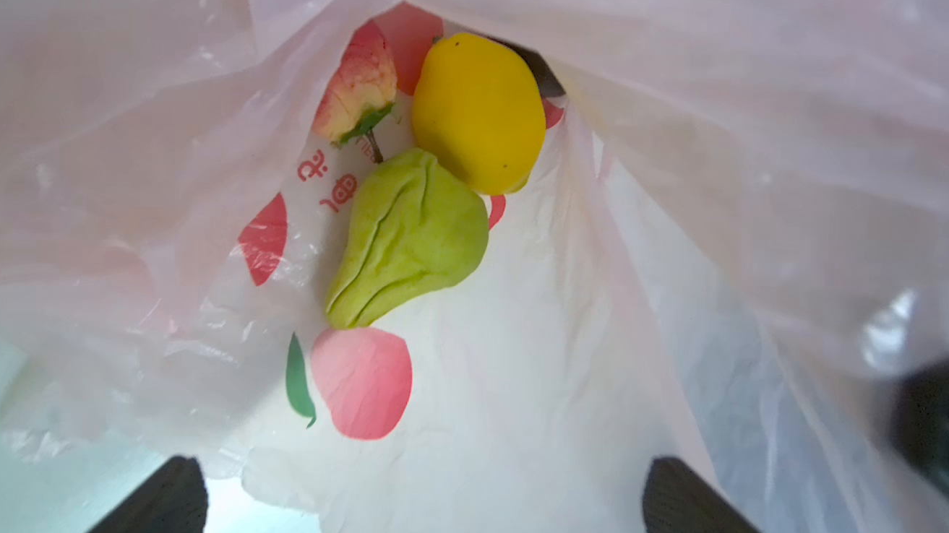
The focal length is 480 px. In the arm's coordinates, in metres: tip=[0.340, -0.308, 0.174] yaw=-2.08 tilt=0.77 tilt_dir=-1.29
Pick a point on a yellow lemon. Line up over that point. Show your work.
Yellow lemon: pixel (475, 110)
Where the gripper would land: (227, 343)
Error right in the picture: about 0.104 m
Error up in the picture: about 0.106 m
Picture right, in the arm's axes = (cos(yaw), sin(yaw)) = (cos(-2.08), sin(-2.08)) = (-0.487, -0.873)
Picture up, in the arm's axes = (-sin(yaw), cos(yaw)) = (0.873, -0.487)
Move = error right * picture right + error up * picture up = 0.104 * (-0.487, -0.873) + 0.106 * (0.873, -0.487) = (0.042, -0.142) m
New position = tip + move = (0.340, -0.308) + (0.042, -0.142) = (0.382, -0.450) m
Distance to move = sqrt(0.042^2 + (-0.142)^2) = 0.148 m
Already lined up (within 0.02 m)? 0.148 >= 0.02, so no
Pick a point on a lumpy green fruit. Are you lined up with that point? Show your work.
Lumpy green fruit: pixel (417, 230)
Where the gripper would land: (227, 343)
Error right in the picture: about 0.068 m
Error up in the picture: about 0.048 m
Picture right, in the arm's axes = (cos(yaw), sin(yaw)) = (cos(-2.08), sin(-2.08)) = (-0.487, -0.873)
Picture up, in the arm's axes = (-sin(yaw), cos(yaw)) = (0.873, -0.487)
Move = error right * picture right + error up * picture up = 0.068 * (-0.487, -0.873) + 0.048 * (0.873, -0.487) = (0.009, -0.083) m
New position = tip + move = (0.340, -0.308) + (0.009, -0.083) = (0.349, -0.391) m
Distance to move = sqrt(0.009^2 + (-0.083)^2) = 0.083 m
Lined up (within 0.02 m)? 0.083 >= 0.02, so no
